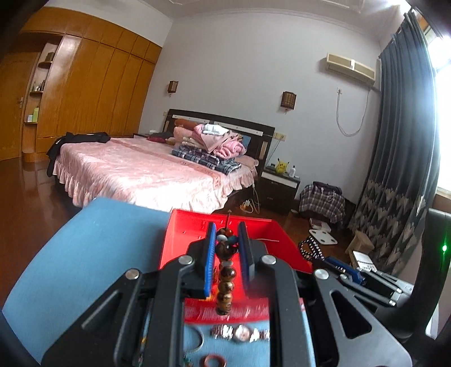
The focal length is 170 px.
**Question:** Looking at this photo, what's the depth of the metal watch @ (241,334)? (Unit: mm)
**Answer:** 169 millimetres

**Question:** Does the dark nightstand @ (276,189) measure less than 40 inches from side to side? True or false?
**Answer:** true

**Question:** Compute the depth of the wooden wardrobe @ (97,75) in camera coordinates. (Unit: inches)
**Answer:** 74.2 inches

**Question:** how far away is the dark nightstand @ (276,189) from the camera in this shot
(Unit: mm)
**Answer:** 2014 millimetres

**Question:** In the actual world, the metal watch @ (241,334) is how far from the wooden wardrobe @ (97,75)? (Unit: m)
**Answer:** 3.488 metres

